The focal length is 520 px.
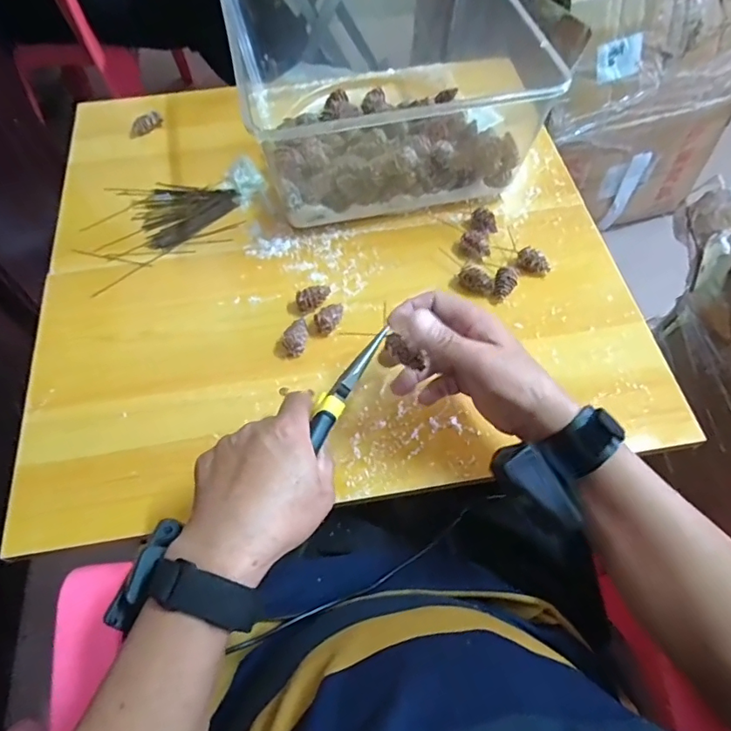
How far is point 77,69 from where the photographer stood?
1.308 m

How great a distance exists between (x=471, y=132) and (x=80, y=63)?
1.171 meters

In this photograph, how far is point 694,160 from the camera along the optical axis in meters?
1.109

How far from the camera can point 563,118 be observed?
0.932m

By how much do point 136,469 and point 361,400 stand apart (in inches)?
7.96

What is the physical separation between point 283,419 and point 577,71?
85.7 cm

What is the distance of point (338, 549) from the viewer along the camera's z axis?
0.461 metres

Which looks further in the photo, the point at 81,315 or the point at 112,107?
the point at 112,107

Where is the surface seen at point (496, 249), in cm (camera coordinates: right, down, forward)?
(14.1, -12.4, 56.4)

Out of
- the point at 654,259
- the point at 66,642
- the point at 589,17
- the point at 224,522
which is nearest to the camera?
the point at 224,522

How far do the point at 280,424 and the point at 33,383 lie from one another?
290mm

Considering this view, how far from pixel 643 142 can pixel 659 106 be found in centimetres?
6.1

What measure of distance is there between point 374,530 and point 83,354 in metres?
0.324

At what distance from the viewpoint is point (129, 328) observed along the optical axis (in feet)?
1.689

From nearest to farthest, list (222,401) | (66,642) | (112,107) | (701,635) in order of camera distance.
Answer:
(701,635) → (66,642) → (222,401) → (112,107)

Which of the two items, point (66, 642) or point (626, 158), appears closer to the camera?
point (66, 642)

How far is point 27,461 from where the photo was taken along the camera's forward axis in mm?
441

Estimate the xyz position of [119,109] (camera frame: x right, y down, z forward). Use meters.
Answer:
(-0.316, -0.329, 0.679)

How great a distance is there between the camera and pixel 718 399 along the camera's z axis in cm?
58.3

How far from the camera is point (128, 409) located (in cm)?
46.9

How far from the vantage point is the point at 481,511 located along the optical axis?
18.91 inches

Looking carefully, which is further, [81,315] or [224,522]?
[81,315]

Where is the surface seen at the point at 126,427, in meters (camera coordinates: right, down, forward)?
(-0.212, 0.055, 0.458)
